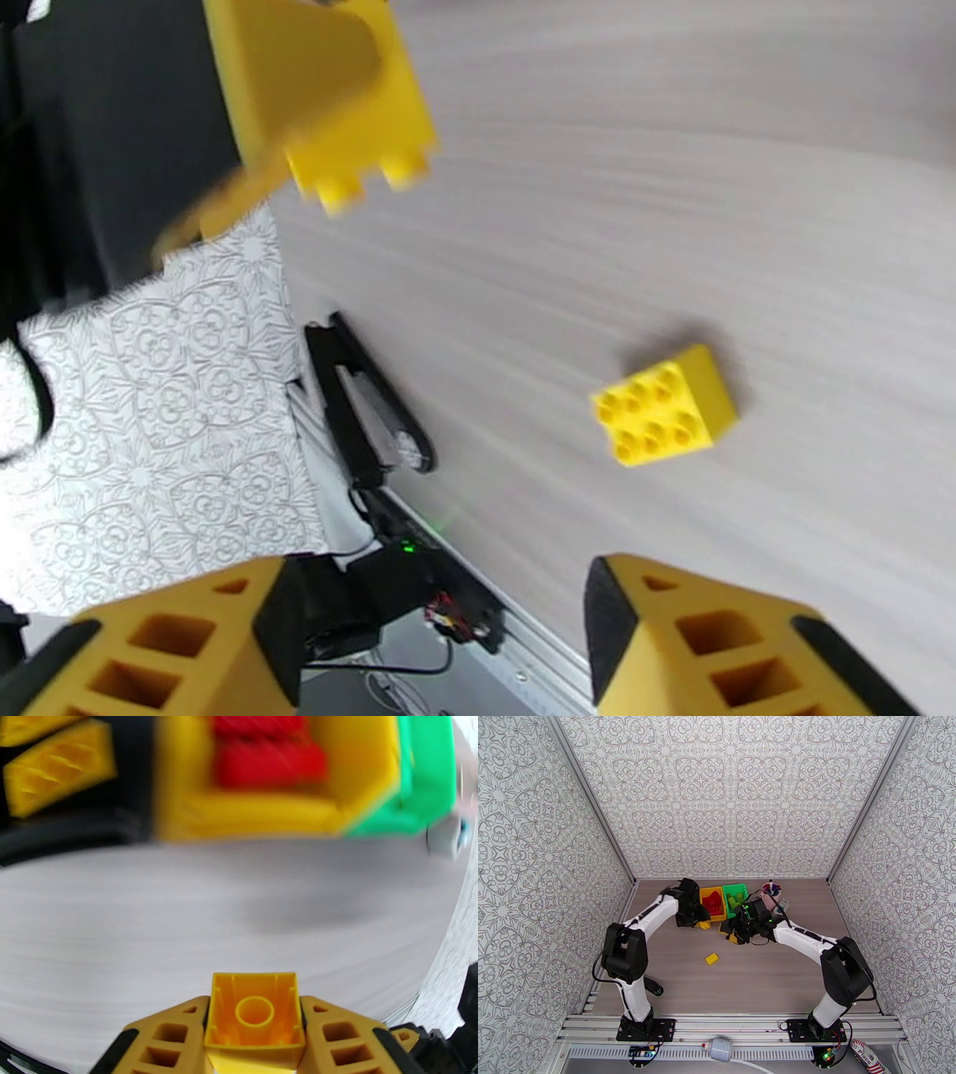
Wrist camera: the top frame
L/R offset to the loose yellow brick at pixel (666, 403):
Right by 7 cm
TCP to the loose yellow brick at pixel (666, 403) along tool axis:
10 cm
